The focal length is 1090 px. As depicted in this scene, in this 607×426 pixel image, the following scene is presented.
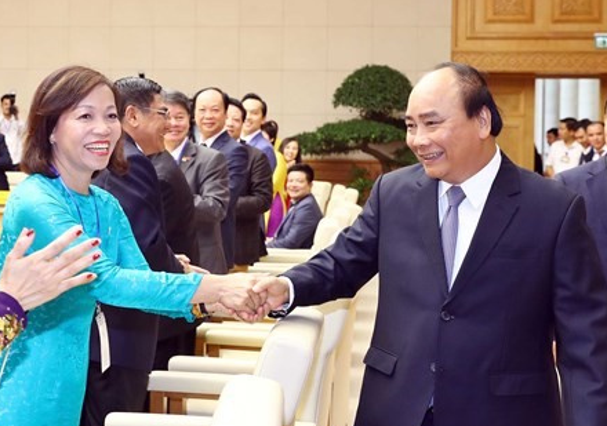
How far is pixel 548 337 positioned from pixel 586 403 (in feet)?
0.57

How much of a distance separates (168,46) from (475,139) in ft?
41.0

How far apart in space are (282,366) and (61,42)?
1336 centimetres

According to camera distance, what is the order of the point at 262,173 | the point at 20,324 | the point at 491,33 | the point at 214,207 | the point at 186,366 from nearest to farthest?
the point at 20,324, the point at 186,366, the point at 214,207, the point at 262,173, the point at 491,33

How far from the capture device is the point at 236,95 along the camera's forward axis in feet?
48.5

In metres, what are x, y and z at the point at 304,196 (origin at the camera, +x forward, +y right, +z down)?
(8.31, 0.00, -0.13)

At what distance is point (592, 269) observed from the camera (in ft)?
8.16

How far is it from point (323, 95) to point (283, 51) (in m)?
0.80

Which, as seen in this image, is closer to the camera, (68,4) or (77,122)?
(77,122)

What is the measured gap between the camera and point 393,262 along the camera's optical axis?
2582 millimetres

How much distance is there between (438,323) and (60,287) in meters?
0.87

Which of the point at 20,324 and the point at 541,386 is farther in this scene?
the point at 541,386

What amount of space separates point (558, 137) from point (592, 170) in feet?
35.8

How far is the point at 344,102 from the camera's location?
44.6ft

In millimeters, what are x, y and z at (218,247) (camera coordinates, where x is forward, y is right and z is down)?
(5532, -433, 176)

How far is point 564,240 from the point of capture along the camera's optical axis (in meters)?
2.48

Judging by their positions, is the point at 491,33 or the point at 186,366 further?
the point at 491,33

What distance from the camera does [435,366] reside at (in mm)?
2459

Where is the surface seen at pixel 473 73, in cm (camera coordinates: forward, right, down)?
(261, 41, -33)

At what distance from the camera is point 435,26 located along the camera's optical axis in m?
14.3

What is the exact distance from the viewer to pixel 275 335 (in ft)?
7.35

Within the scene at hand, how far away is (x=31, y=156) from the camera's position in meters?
2.72

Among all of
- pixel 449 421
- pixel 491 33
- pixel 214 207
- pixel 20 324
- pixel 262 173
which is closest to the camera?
pixel 20 324
